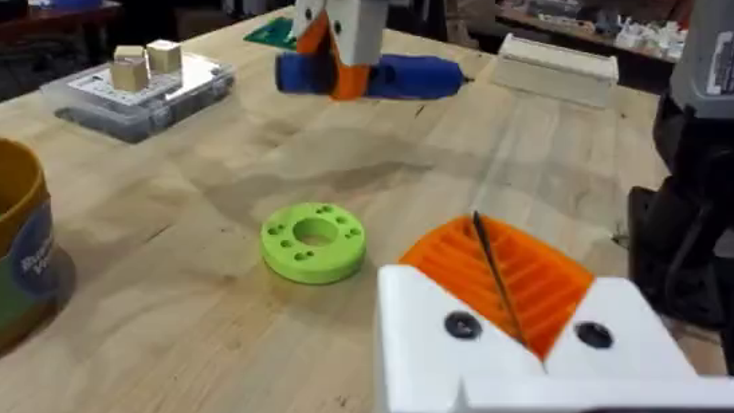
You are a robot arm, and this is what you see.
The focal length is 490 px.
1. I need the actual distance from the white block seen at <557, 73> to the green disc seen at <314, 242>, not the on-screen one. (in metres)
0.654 m
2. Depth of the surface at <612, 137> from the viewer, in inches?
29.7 in
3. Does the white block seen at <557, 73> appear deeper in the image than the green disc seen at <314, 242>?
yes
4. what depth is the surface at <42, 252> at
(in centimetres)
34.5 cm
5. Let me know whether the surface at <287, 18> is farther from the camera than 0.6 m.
yes
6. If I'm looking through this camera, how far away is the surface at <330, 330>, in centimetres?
39.7 cm
